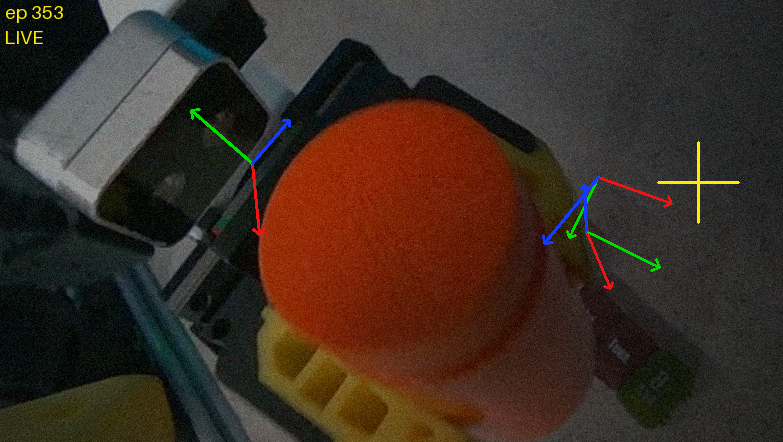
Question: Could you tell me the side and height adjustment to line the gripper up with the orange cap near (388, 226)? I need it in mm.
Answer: Translate 16 mm left and 10 mm up.

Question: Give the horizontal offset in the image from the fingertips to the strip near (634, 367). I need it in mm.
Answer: Close to 92 mm right.

